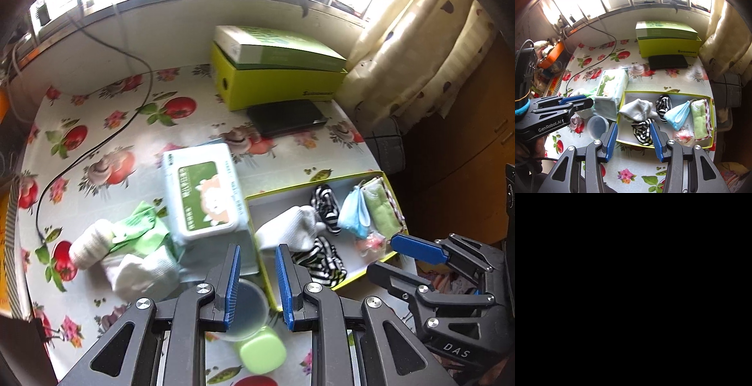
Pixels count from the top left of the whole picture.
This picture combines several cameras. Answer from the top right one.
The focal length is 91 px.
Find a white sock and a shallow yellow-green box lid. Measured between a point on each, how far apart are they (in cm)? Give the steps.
White sock: pixel (637, 109), depth ≈ 23.4 cm
Shallow yellow-green box lid: pixel (664, 92), depth ≈ 25.4 cm
Difference in the image plane ≈ 9.1 cm
Depth difference = 25.4 − 23.4 = 2.0 cm
Straight-line distance = √(difference in the image plane² + depth difference²) = √(9.1² + 2.0²) = 9.3 cm
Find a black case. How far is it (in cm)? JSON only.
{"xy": [667, 61], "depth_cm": 32.8}
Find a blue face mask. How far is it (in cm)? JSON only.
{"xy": [679, 115], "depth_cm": 21.0}
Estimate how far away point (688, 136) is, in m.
0.185
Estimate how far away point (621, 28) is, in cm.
39.0
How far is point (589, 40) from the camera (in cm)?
46.8
